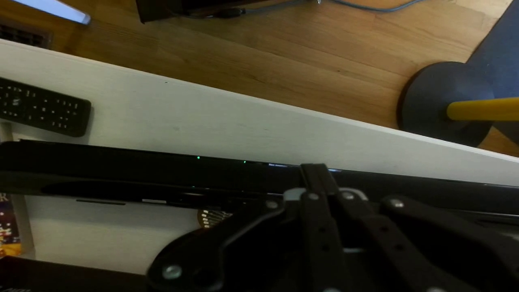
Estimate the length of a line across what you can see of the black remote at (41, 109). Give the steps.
Real span ≈ 5.5 cm
Edges: (37, 127), (47, 89)
Apparent span = √((47 − 37)² + (127 − 89)²) = 39 px
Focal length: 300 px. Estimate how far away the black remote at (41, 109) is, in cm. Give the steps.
Distance = focal length × real span ÷ apparent span = 300 × 5.5 ÷ 39 = 42.3 cm
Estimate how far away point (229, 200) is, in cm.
37.4
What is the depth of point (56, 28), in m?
1.021
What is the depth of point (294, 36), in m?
1.034
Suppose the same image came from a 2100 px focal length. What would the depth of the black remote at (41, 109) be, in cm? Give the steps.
Distance = focal length × real span ÷ apparent span = 2100 × 5.5 ÷ 39 = 296.2 cm
